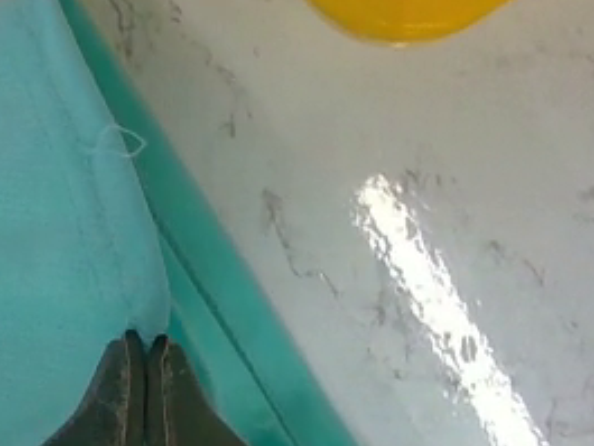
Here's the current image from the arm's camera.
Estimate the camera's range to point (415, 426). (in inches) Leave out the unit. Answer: 8.3
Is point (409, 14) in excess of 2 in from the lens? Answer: Yes
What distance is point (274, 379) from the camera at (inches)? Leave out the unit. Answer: 8.1
